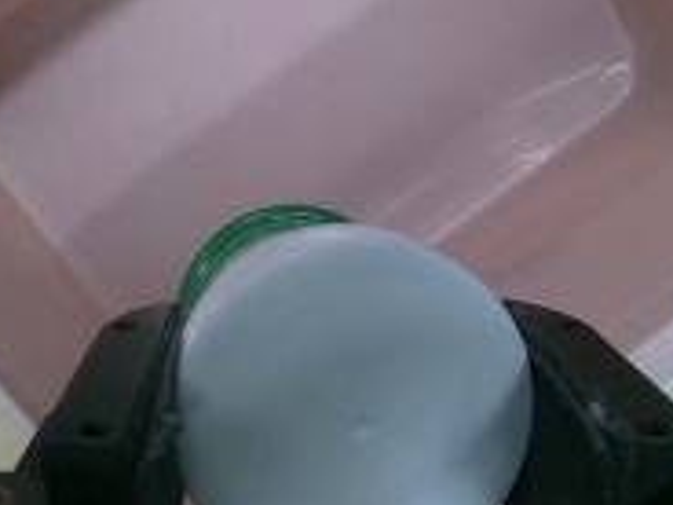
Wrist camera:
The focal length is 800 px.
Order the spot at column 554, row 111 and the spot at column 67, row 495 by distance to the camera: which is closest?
the spot at column 67, row 495
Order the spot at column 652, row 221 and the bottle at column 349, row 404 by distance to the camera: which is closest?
the bottle at column 349, row 404
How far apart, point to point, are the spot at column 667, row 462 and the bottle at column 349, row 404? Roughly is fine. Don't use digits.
three centimetres
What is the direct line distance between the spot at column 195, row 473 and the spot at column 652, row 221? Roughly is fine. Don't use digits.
sixteen centimetres
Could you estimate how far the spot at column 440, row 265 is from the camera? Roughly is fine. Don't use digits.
nine centimetres
